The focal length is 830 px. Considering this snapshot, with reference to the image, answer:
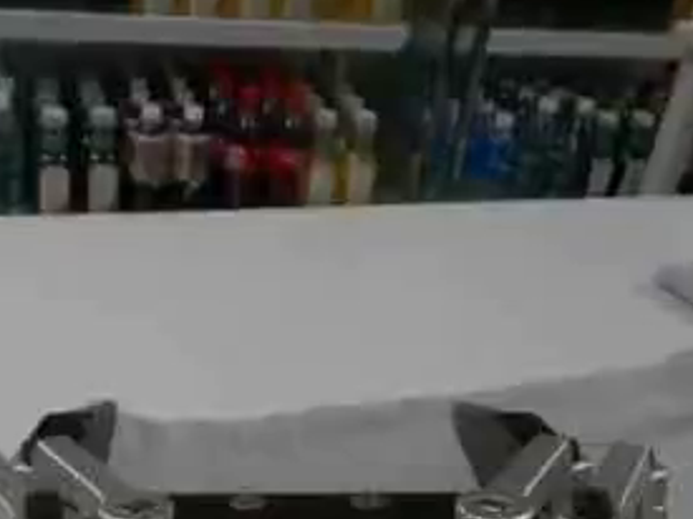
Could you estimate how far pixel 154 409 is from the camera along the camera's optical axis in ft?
1.126

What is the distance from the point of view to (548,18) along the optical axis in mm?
1430

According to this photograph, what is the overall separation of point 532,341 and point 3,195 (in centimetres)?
98.0

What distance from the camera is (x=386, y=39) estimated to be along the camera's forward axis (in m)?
1.311

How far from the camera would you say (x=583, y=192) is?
1.614 meters

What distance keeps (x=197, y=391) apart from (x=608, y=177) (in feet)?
4.534

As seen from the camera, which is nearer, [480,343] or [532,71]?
[480,343]

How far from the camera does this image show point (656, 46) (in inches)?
59.01

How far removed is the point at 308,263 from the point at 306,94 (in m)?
0.978

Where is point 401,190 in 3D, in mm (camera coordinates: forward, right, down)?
(1414, 89, -117)

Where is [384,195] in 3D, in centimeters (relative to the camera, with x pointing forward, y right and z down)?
(145.5, 6.1, -11.2)

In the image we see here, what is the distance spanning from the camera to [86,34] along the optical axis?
1.122 m

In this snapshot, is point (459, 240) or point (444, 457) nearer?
point (444, 457)

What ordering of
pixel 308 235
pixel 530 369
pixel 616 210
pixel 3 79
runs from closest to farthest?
pixel 530 369
pixel 308 235
pixel 616 210
pixel 3 79

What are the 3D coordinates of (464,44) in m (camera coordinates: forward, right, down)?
(1.267, 0.175, -0.325)

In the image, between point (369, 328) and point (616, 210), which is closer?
point (369, 328)

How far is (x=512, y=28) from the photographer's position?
137.3 centimetres

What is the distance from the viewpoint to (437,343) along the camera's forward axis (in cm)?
42.2

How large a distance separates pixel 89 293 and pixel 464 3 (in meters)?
0.969

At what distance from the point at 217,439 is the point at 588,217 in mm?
351

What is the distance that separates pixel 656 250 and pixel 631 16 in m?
1.074

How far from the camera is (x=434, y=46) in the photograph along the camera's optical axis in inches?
50.57

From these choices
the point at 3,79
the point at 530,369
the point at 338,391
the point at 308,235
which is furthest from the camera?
the point at 3,79
